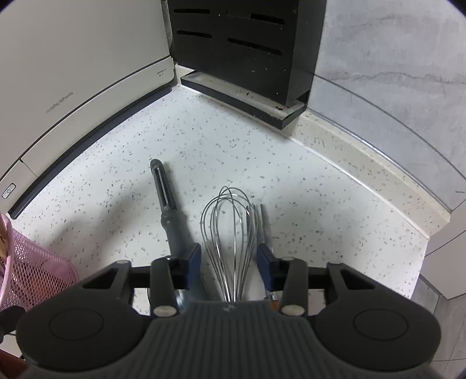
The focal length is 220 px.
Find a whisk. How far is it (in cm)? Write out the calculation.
Position in the image: (233, 227)
Edges: (205, 247), (256, 239)
Size in pixels = sqrt((256 - 205)^2 + (247 - 239)^2) = 52 px
Actual size: about 4.5 cm
Distance from the camera = focal length * actual size / size in pixels = 220 * 4.5 / 52 = 19.0 cm
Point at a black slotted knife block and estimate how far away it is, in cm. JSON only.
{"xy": [247, 44], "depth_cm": 15.8}
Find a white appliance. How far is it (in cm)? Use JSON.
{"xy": [73, 73], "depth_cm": 18.7}
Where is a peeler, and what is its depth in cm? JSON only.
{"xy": [167, 210], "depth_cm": 19.7}
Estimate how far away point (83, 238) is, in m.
0.195
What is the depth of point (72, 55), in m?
0.171
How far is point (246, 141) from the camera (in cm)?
25.5
